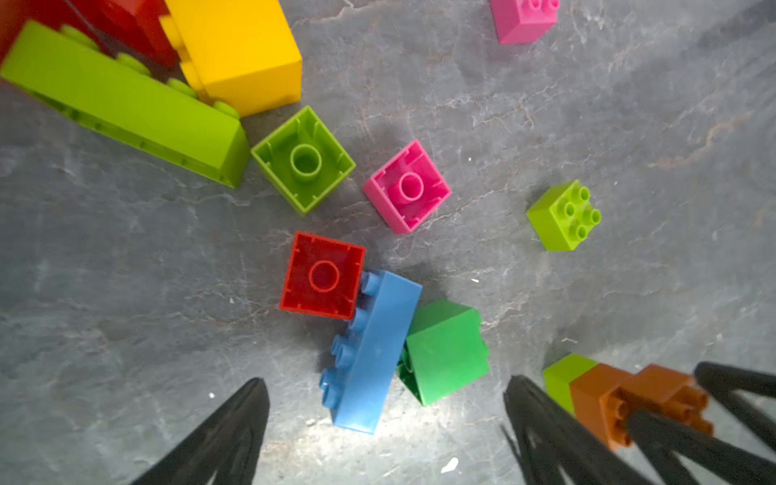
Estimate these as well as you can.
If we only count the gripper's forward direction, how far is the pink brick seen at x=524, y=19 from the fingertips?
around 5.7 inches

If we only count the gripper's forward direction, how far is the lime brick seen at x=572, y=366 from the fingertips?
around 2.6 inches

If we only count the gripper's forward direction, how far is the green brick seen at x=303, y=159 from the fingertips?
around 2.6 inches

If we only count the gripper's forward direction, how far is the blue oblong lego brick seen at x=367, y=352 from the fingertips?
around 0.9 inches

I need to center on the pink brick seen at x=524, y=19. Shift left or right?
right

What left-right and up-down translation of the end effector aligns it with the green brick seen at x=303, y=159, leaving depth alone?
1.5 inches to the left and 2.5 inches up

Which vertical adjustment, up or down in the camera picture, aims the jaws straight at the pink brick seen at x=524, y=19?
up

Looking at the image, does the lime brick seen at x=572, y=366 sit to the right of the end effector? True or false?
true

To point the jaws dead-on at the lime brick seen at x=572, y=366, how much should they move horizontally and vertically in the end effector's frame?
5.0 inches to the right and 2.5 inches down

